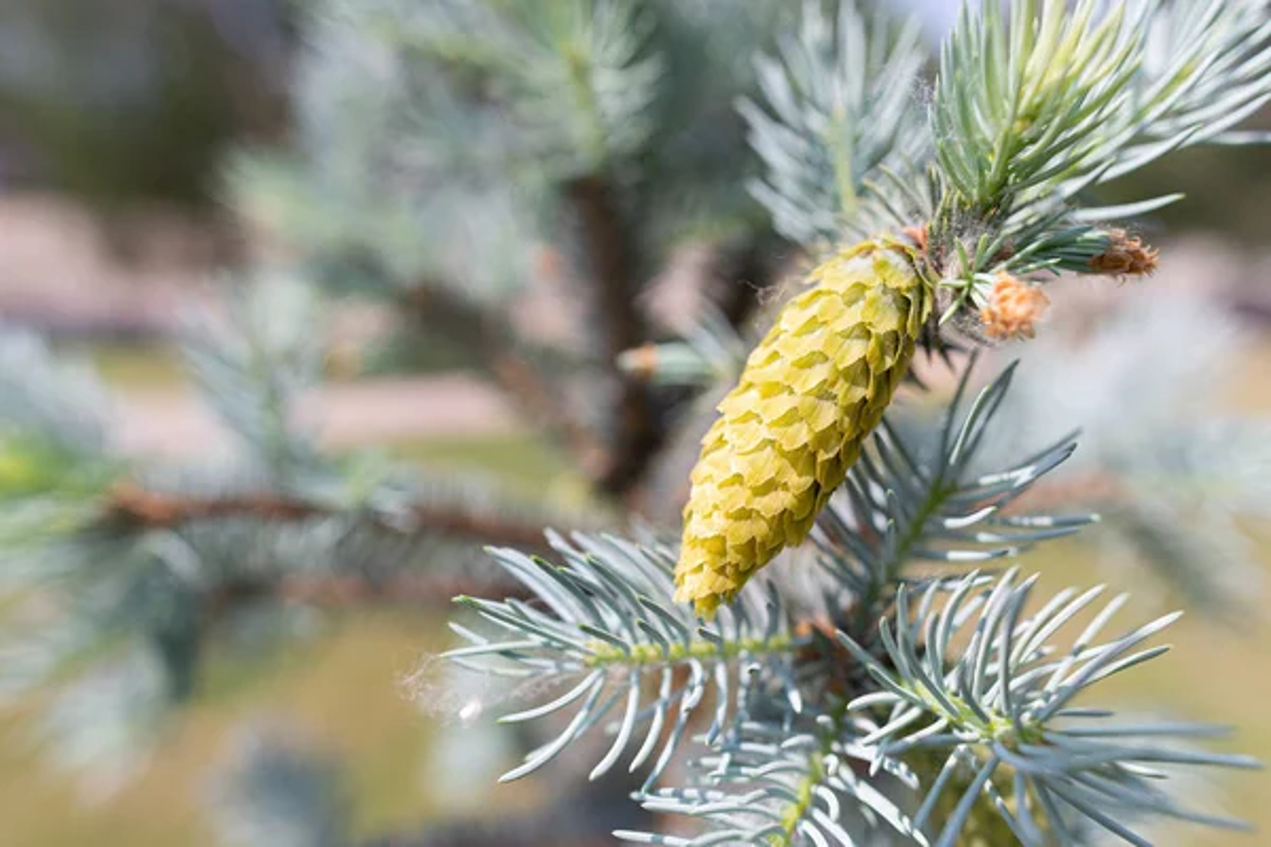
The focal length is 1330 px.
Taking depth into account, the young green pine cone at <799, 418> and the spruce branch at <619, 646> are 2.1 inches apart.
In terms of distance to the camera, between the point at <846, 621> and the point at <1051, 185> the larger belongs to the point at <846, 621>.
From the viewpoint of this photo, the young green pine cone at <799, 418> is 9.3 inches away.
